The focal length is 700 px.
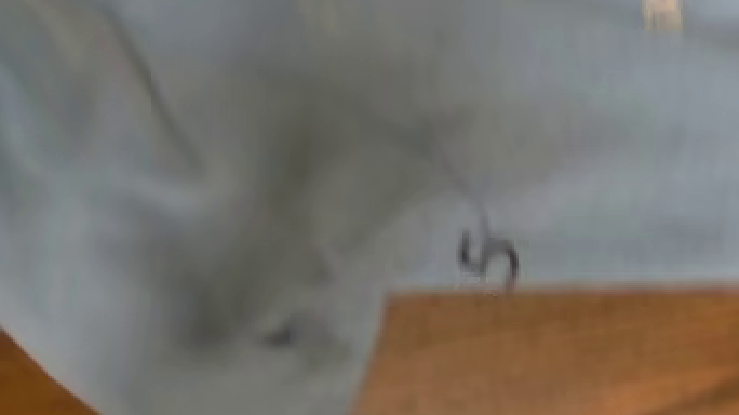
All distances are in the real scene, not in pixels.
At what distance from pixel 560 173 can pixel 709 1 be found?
0.05 metres

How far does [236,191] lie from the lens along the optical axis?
0.17 m

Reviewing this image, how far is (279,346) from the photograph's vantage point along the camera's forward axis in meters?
0.17

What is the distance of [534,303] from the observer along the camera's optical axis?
17.2cm

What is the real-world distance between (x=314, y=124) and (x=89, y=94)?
0.173ft

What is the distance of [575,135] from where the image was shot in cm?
16.6

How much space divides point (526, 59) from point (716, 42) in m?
0.04

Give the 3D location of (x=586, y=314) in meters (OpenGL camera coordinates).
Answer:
(0.051, -0.026, -0.172)

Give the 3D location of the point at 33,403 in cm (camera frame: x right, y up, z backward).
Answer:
(-8.8, -5.1, -17.2)

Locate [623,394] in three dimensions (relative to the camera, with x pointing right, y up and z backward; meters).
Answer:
(0.062, -0.046, -0.176)

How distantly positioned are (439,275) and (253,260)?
0.04 metres

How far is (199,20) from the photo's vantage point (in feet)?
0.52

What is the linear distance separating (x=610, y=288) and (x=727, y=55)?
0.184 feet

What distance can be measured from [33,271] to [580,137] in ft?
0.44

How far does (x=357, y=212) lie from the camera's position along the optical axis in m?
0.17

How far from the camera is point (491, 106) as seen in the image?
16.4 centimetres

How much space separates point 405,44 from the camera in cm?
16.2

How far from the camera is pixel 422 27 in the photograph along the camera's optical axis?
161mm
